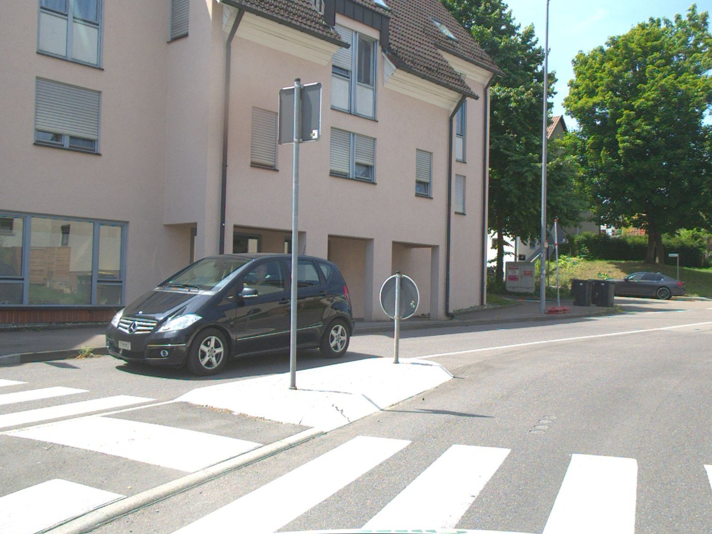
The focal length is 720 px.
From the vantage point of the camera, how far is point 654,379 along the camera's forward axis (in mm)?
9642

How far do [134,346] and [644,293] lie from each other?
3775 centimetres

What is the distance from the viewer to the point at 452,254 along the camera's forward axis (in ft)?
75.5

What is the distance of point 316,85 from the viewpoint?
7756 mm

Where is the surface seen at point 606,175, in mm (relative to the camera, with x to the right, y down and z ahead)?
(16207, -5665, 46020)

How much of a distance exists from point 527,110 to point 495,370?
22503 mm

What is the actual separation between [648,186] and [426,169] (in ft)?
92.4

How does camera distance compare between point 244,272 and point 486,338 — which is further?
point 486,338

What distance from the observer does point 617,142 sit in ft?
152

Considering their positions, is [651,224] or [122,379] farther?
[651,224]

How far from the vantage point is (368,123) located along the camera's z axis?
20124 millimetres

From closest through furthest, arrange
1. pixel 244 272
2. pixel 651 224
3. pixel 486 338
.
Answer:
1. pixel 244 272
2. pixel 486 338
3. pixel 651 224

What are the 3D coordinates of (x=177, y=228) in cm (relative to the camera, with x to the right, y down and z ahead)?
(-435, -91, 1766)

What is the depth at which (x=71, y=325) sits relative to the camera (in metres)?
15.6

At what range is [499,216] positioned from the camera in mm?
38412

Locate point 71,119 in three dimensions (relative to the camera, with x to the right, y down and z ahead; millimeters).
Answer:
(-6199, -3064, 15784)

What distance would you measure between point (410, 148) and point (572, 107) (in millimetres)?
28948

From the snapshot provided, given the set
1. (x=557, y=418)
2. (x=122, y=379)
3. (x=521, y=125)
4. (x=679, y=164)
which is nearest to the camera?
(x=557, y=418)

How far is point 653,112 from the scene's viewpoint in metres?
44.1

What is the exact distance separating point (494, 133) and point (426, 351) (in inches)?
793

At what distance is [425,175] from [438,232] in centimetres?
173

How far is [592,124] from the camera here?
4672 centimetres

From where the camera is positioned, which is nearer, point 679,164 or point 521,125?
point 521,125
